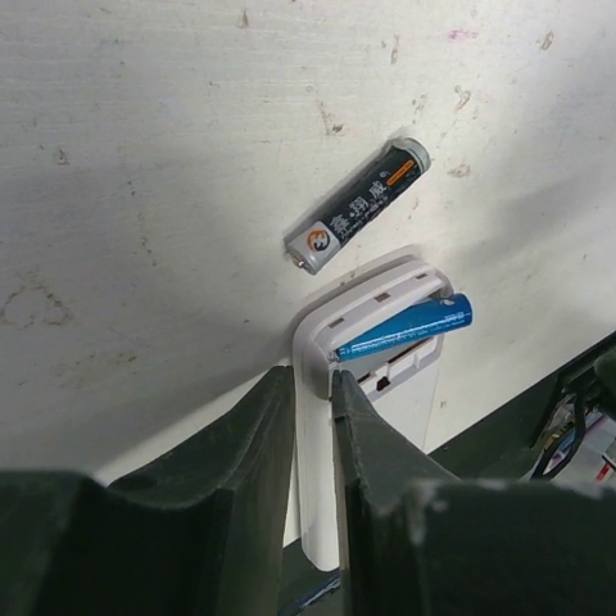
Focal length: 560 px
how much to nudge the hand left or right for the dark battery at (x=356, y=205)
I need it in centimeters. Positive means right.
1.1

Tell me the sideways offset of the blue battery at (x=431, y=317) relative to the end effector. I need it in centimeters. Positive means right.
3.4

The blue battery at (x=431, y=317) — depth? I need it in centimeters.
16.0

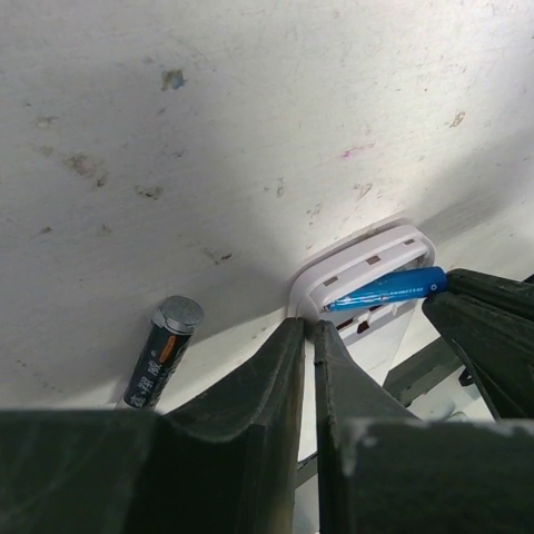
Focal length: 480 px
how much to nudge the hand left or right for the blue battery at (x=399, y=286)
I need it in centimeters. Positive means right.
2.9

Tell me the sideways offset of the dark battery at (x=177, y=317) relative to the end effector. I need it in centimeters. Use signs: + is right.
-3.0

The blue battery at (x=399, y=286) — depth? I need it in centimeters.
16.0

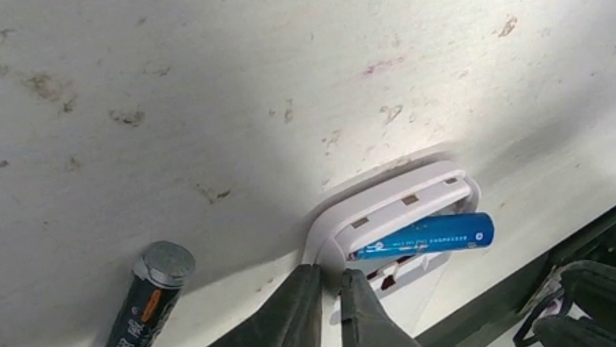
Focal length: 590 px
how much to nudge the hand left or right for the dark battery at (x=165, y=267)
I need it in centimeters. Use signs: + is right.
-3.1

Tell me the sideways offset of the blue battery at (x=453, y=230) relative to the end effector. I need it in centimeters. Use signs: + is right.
3.3

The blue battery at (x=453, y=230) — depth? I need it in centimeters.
16.2

